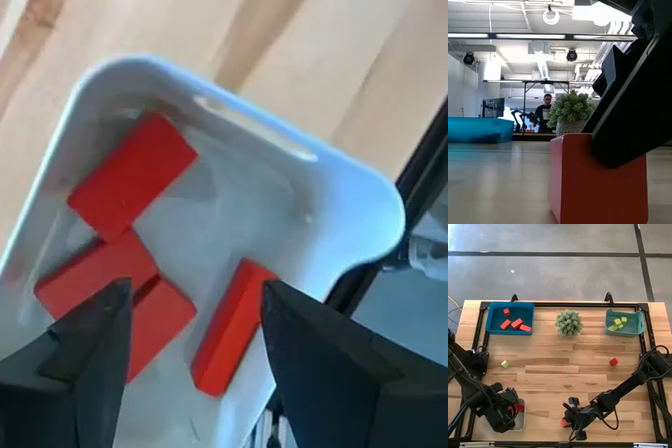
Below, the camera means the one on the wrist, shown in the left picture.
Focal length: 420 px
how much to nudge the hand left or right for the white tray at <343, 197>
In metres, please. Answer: It's 0.072 m to the right.
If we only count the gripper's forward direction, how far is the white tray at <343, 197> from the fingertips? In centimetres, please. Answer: 8.9 cm more.
